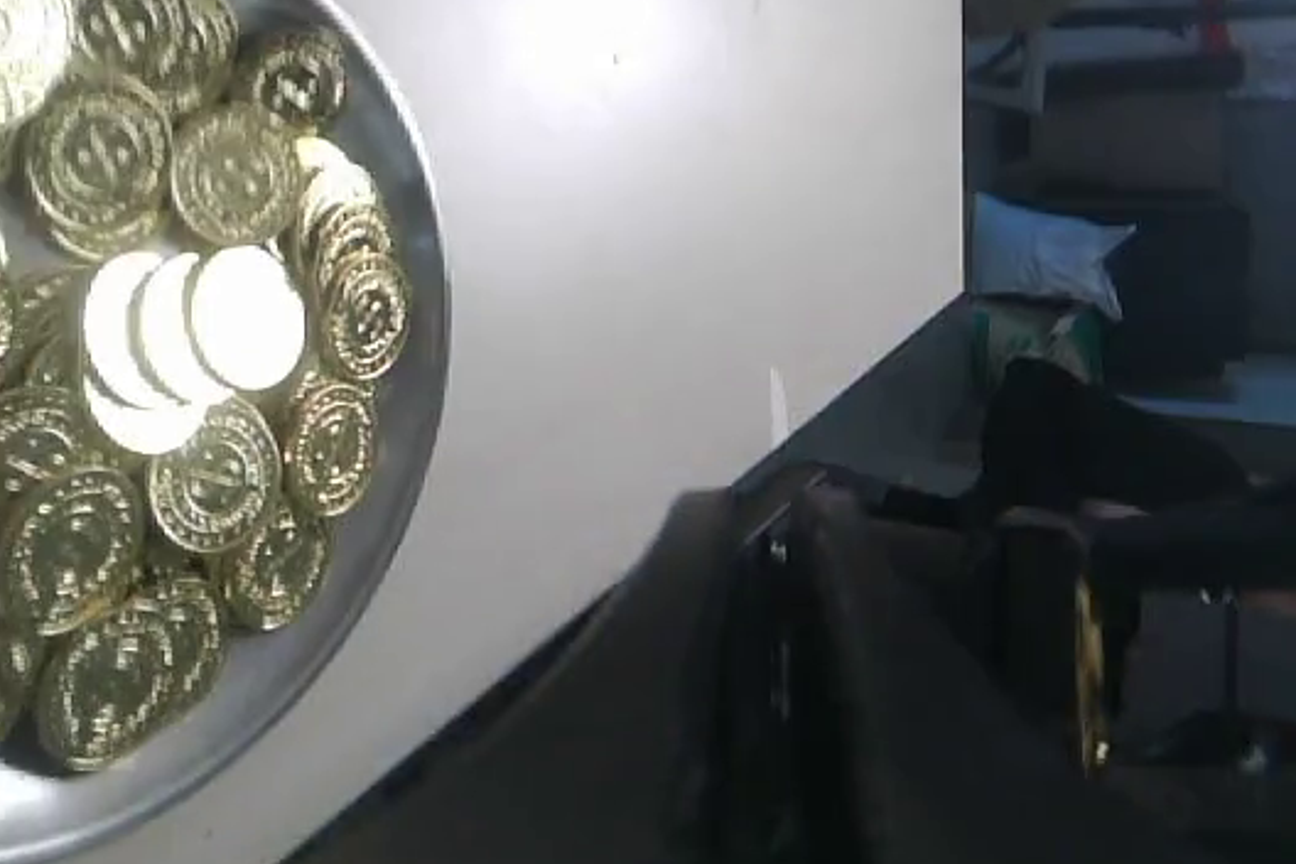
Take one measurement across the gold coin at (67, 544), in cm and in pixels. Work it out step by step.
Physical size ~ 3.1 cm
Endpoints: (67, 474), (67, 629)
Size in the image = 629 - 474 = 155 px
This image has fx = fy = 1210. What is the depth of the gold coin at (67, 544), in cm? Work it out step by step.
Depth = focal length * physical size / size in the image = 1210 * 3.1 / 155 = 24.2 cm
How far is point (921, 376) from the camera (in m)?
3.37
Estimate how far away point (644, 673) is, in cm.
8.1
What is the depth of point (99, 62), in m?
0.26
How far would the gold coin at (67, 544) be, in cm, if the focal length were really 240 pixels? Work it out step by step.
Depth = focal length * physical size / size in the image = 240 * 3.1 / 155 = 4.8 cm
